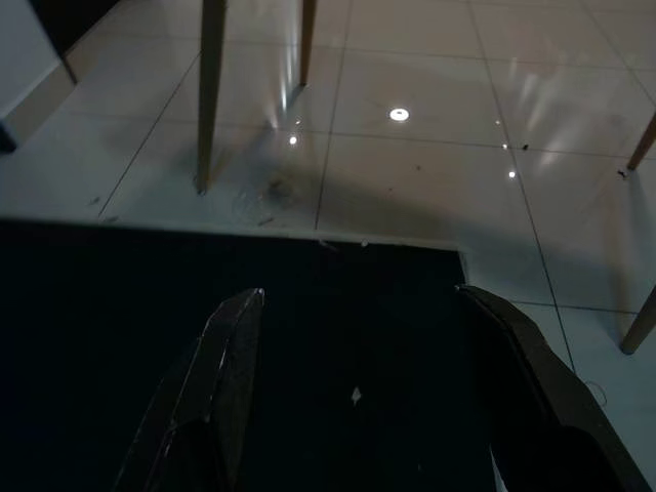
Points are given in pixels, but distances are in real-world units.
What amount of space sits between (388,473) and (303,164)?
0.775 m

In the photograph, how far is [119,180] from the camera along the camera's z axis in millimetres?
1096

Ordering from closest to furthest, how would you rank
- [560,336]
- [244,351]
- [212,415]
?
[212,415] < [244,351] < [560,336]

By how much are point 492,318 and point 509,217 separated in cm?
105.6

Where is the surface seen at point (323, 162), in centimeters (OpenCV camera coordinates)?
(-1.4, -21.9, 115.9)

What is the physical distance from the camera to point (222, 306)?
0.111 metres

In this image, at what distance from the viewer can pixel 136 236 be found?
3.220 feet

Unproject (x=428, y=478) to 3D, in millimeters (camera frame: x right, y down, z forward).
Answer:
(169, 398, 696)

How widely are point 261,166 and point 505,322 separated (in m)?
1.105

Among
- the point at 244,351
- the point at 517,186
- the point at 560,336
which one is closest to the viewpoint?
the point at 244,351

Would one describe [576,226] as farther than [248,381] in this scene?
Yes

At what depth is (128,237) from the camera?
979mm

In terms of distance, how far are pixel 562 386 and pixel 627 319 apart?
1026mm

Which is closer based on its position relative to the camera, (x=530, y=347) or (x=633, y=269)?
(x=530, y=347)

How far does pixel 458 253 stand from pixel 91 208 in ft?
2.966

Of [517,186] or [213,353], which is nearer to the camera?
[213,353]

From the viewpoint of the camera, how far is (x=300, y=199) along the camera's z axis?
3.511 ft

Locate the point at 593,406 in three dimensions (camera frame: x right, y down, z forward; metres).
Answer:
(0.043, 0.027, 0.068)

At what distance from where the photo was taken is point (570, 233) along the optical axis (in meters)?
1.022

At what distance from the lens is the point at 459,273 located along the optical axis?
36.94 inches

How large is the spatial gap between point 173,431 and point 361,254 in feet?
2.960

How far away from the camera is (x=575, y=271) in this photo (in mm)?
955

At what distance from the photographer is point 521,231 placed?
1022 mm
